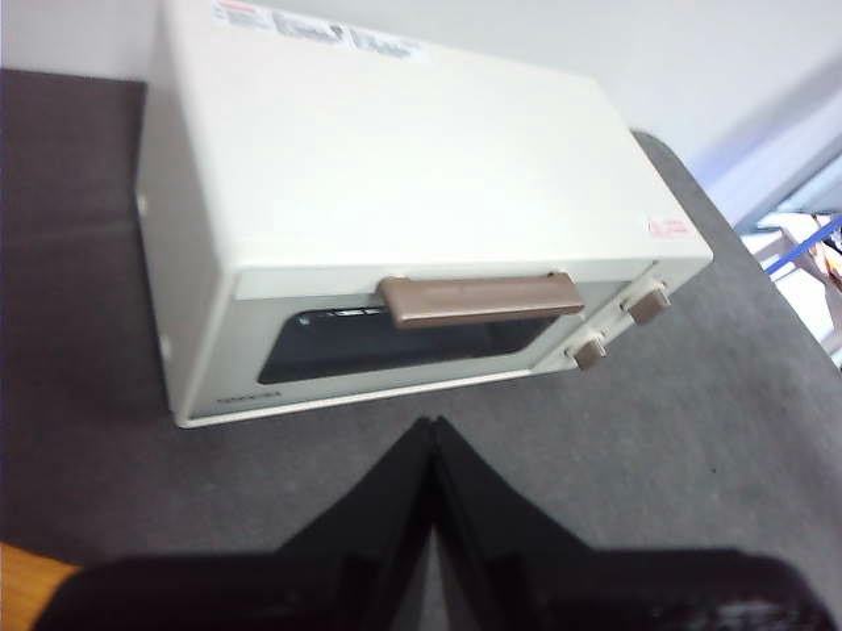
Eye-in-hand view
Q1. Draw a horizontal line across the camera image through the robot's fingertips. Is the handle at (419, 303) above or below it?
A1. above

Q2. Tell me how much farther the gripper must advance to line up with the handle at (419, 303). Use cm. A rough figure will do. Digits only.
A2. 19

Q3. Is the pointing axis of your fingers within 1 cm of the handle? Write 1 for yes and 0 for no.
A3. 0

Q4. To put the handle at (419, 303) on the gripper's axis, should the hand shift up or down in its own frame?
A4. down

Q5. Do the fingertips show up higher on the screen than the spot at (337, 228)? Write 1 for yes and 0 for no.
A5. 0

